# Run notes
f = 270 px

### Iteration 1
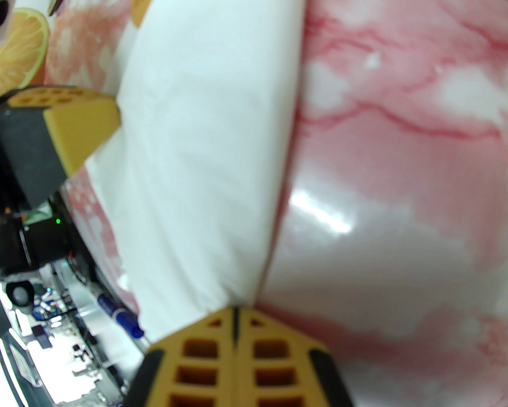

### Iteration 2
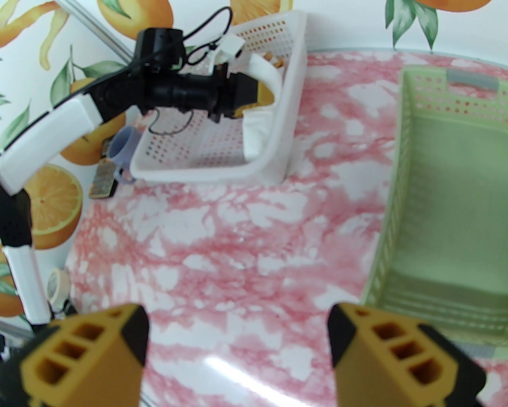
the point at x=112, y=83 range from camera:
29.2 cm
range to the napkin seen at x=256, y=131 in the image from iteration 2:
37.9 cm
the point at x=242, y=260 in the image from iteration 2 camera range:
34.8 cm
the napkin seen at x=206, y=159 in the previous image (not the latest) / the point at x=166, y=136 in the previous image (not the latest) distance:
1.9 cm
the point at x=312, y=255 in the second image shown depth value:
30.1 cm
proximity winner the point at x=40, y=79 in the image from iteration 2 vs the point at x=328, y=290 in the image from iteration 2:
the point at x=328, y=290 in the image from iteration 2
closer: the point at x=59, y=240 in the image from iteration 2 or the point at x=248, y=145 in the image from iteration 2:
the point at x=248, y=145 in the image from iteration 2
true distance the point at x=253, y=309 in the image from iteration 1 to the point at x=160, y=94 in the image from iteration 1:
8.2 cm
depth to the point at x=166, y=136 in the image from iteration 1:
8.3 cm
